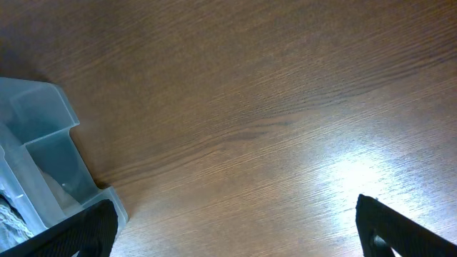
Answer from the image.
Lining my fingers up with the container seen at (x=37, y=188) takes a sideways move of 18.7 cm to the left.
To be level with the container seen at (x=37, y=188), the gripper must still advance 10.8 cm.
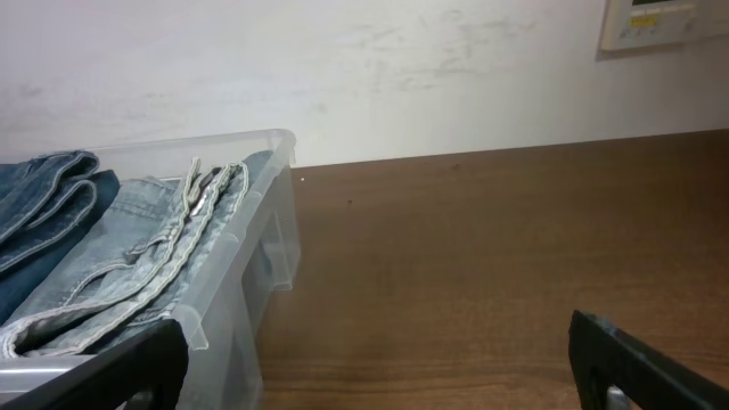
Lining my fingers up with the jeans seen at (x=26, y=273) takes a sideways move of 25.0 cm to the left.
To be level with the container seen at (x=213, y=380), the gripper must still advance 7.0 cm.
